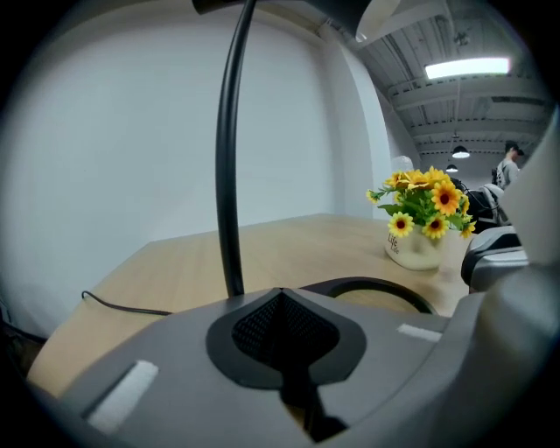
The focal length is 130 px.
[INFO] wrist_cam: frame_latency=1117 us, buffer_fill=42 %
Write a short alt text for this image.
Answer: Gripper view of table with yellow flowers
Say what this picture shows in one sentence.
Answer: A wide-angle view over a light wooden table shows a grey gripper in the foreground, a black cable, and a white pot of yellow flowers against a white wall.
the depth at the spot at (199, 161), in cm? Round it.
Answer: 51
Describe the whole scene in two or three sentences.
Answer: A fisheye camera looks across a light wooden table, with grey and black gripper parts filling the foreground. A white pot of yellow flowers stands on the right side of the table, and a thin black cable lies on the left. Behind them are a white wall and, to the right, an open room with ceiling lights and a person wearing a dark cap.
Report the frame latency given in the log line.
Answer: The frame latency is 1117 us.
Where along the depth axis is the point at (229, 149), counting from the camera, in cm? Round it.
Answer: 7
